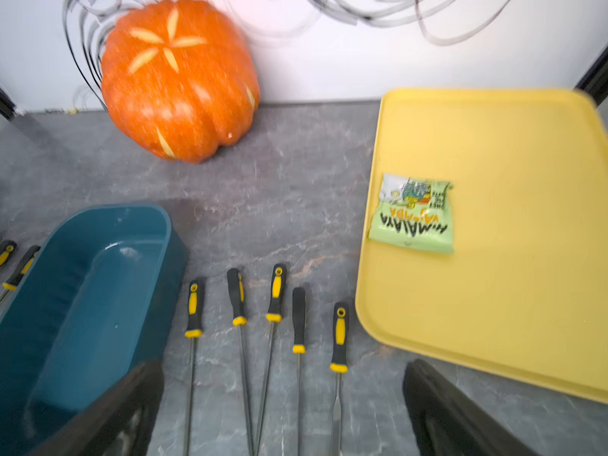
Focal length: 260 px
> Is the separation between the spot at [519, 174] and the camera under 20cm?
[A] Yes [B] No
[B] No
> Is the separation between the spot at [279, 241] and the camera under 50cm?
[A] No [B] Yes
[B] Yes
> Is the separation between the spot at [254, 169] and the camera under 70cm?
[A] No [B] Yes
[B] Yes
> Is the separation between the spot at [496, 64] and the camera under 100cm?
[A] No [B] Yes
[B] Yes
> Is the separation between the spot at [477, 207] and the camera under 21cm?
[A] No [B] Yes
[A] No
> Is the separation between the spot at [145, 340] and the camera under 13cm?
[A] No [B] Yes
[A] No
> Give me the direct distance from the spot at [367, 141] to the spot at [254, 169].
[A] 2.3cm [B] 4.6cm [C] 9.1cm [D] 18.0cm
[D] 18.0cm
